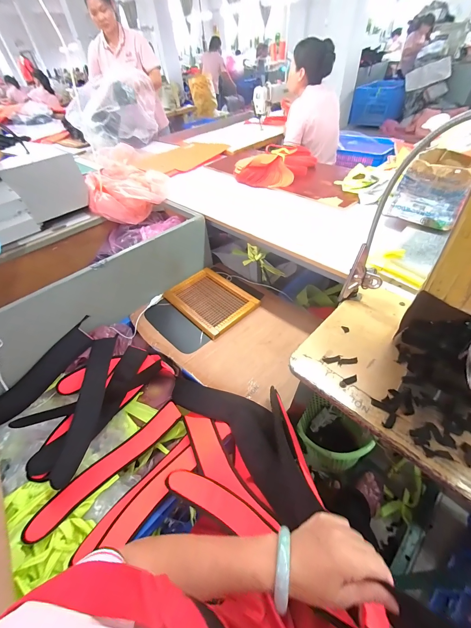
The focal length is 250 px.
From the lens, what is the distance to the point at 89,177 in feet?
3.640

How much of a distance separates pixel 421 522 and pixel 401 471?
14.7 cm

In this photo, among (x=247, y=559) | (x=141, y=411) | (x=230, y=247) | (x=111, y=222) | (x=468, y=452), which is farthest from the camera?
(x=230, y=247)

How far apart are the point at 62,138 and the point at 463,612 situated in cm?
334.0

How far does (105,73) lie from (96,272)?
178.3 cm

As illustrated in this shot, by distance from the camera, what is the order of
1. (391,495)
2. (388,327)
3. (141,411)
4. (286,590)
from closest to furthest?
(286,590)
(388,327)
(141,411)
(391,495)

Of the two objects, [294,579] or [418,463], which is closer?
[294,579]

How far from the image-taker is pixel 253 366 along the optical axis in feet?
2.588

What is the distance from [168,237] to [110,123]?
4.334 ft

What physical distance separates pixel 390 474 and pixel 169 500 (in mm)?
846

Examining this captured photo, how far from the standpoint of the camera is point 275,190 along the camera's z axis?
1.096 m

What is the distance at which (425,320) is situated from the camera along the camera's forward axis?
1.809 feet

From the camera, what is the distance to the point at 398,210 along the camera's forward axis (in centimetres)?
78.1

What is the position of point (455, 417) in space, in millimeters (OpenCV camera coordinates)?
(362, 170, 413)

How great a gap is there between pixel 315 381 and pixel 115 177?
1378 millimetres

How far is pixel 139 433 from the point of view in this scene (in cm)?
75.9

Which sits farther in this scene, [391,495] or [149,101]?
[149,101]

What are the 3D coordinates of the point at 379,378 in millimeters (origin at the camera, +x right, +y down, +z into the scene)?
(273, 122, 475)

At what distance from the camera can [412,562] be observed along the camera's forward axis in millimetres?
755

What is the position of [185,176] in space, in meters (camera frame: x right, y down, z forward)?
(-0.249, -0.683, 1.243)

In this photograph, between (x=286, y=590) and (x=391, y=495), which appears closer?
(x=286, y=590)

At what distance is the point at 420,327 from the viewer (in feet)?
1.769

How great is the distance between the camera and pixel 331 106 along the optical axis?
53.06 inches
